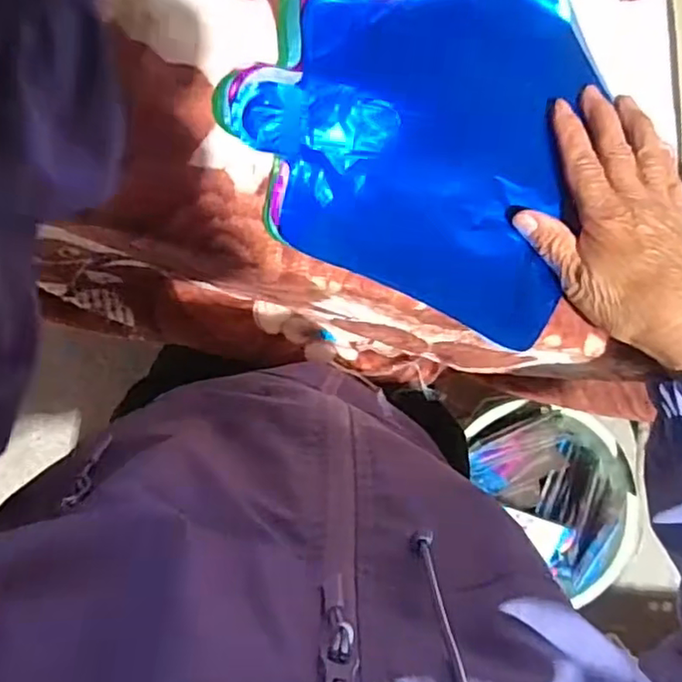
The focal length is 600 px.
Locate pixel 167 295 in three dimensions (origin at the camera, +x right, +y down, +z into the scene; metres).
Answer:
(-0.144, -0.039, 0.510)

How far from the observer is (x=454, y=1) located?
367 millimetres

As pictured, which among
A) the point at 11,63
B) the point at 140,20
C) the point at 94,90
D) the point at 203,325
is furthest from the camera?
the point at 203,325

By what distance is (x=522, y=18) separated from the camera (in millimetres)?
374

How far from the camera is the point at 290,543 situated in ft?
0.794

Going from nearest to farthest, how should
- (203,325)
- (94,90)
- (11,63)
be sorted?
(11,63)
(94,90)
(203,325)

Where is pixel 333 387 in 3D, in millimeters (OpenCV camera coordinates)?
(-4, 35, 467)

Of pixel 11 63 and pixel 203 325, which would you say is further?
pixel 203 325

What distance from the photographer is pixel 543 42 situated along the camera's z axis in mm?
376

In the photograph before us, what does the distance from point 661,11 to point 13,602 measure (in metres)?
0.476

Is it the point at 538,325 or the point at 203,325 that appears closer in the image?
the point at 538,325

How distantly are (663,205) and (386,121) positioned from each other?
175 millimetres

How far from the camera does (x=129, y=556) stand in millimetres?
186

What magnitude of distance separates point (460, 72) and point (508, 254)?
0.390ft

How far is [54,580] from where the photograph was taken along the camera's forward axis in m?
0.170

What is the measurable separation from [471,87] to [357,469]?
0.246 meters

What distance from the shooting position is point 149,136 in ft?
1.138

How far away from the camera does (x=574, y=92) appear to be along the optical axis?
37.8 centimetres

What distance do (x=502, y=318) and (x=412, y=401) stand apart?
0.759ft

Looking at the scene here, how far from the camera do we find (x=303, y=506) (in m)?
0.270

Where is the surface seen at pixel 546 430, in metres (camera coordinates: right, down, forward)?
(0.299, 0.128, 0.854)

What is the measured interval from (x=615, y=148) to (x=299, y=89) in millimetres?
197
